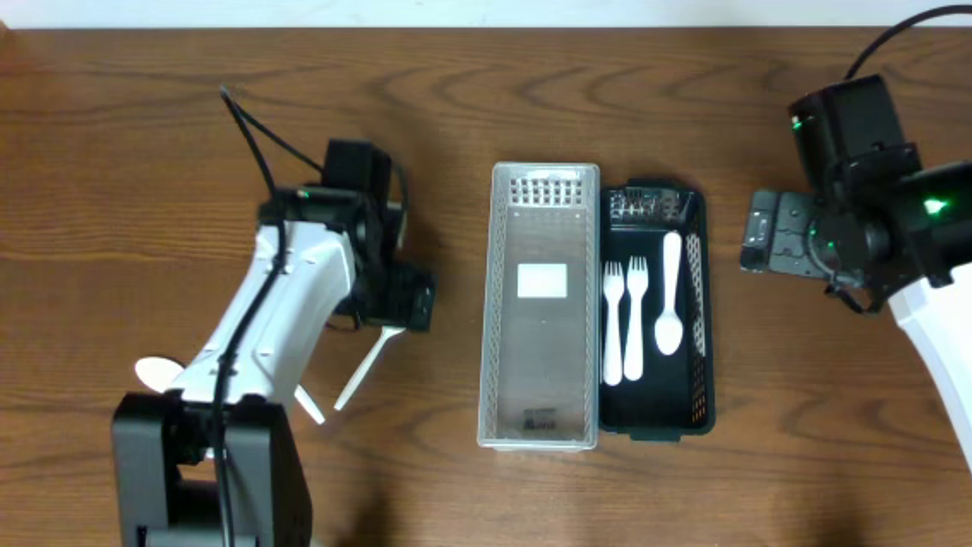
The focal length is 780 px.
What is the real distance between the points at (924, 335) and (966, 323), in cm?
3.0
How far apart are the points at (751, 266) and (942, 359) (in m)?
0.228
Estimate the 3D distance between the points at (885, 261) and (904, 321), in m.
0.038
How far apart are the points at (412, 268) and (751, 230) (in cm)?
33.6
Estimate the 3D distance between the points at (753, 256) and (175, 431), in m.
0.451
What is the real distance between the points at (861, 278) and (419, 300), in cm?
42.0
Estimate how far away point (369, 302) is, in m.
0.748
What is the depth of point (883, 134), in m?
0.496
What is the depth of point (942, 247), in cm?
43.0
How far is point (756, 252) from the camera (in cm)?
65.3
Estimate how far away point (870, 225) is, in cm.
44.6
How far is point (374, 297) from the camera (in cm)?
74.4
